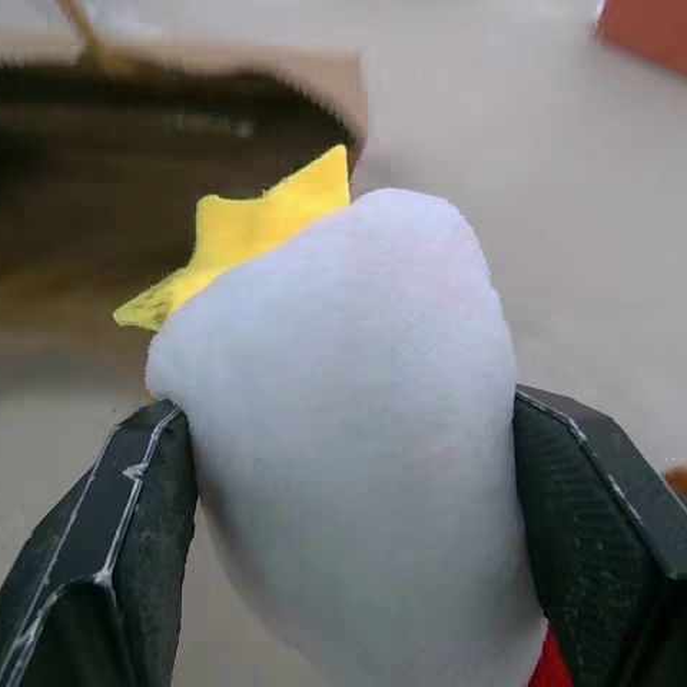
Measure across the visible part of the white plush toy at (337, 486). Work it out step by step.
Actual size ≈ 4.9 cm
Edge pixels: (215, 539), (512, 411)
Size in the image = √((512 - 215)² + (539 - 411)²) = 323 px
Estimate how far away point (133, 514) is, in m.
0.064
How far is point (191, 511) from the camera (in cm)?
8.7
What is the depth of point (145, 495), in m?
0.067
